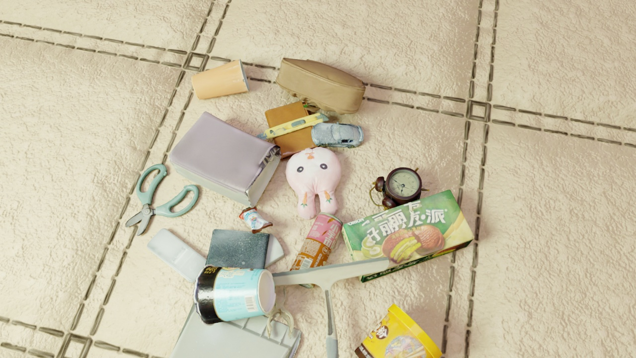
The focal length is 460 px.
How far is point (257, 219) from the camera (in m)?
0.927
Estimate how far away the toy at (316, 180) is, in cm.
98.4
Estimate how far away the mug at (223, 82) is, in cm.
108.9
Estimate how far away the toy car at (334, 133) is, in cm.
102.2
